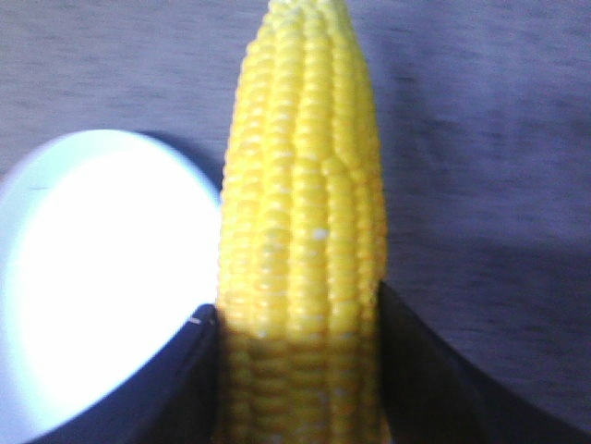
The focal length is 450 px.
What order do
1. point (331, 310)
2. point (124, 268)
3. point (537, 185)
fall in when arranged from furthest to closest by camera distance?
point (124, 268)
point (537, 185)
point (331, 310)

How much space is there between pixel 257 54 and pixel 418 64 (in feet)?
0.329

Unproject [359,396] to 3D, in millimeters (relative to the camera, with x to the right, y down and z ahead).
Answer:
(11, 29, 72)

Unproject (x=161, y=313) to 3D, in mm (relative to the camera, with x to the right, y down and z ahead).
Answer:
(-67, 52, 232)

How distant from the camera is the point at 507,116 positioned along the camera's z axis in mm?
182

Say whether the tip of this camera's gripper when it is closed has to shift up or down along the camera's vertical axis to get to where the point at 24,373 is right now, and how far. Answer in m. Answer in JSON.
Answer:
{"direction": "down", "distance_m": 0.057}

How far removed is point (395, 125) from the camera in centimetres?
20.1

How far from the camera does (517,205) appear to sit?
175 millimetres

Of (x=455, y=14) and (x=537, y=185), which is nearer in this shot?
(x=537, y=185)

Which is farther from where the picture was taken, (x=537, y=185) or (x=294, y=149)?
(x=537, y=185)

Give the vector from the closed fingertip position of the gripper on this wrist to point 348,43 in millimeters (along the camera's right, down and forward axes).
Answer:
(12, -78, 9)

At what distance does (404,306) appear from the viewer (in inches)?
4.04

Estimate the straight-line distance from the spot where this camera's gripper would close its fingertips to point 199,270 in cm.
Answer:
11.9

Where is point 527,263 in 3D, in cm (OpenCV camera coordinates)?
(8.7, 1.9, 17.0)

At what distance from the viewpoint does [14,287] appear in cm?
26.6

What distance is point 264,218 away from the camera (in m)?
0.110

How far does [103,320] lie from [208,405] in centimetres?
19.9

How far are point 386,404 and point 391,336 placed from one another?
3.4 cm

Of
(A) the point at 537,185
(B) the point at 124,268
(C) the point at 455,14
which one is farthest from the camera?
(B) the point at 124,268

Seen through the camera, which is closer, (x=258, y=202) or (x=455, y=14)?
(x=258, y=202)

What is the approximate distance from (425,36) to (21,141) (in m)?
0.260

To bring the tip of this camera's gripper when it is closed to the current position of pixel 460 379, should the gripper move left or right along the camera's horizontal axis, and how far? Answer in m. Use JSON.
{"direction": "right", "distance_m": 0.026}

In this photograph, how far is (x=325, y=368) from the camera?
9.9 centimetres

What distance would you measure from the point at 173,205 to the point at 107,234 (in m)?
0.047

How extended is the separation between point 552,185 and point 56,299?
10.09 inches

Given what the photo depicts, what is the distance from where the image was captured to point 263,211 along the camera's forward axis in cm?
11.1

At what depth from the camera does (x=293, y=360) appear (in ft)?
0.322
